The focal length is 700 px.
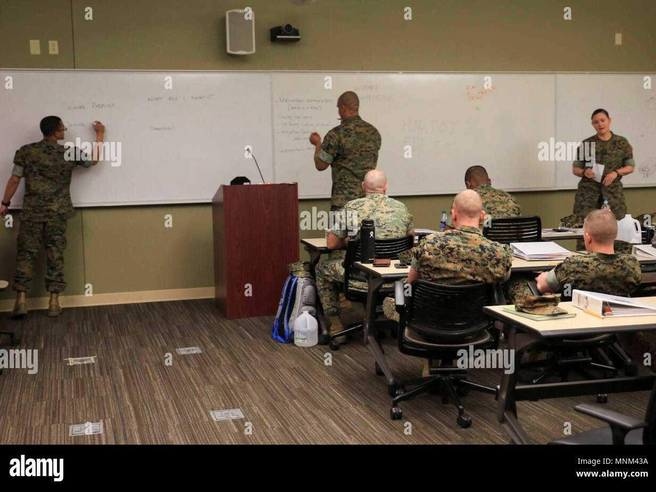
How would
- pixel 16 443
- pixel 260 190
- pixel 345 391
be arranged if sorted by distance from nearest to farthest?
pixel 16 443
pixel 345 391
pixel 260 190

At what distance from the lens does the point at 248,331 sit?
5.50 m

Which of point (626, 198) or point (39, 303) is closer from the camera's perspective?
point (39, 303)

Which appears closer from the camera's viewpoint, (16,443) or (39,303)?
(16,443)

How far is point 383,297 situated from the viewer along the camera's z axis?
493 cm

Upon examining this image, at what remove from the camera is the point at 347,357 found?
476 cm

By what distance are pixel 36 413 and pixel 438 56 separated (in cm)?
516

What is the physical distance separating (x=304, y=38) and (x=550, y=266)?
3.78 meters

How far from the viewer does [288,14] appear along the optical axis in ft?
22.1

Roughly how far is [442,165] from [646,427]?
17.8 ft

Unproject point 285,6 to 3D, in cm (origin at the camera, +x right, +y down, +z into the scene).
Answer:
(-40, -229, 672)

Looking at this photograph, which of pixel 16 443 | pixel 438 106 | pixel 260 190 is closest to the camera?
pixel 16 443

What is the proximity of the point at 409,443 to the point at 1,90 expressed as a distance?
4804 mm

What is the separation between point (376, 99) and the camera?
6.97 metres

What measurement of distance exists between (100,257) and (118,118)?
1.28 metres

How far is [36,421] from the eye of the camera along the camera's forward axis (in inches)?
143

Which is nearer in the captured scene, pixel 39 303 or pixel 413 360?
pixel 413 360

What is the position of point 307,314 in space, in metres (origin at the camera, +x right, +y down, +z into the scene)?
(-0.15, 0.50, 5.08)

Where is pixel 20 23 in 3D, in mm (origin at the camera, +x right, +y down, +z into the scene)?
(-2666, -1933, 6093)

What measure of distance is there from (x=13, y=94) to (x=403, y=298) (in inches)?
170

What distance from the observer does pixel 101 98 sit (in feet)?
20.7

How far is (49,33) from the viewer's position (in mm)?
6151

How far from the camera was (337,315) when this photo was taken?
5.22 meters
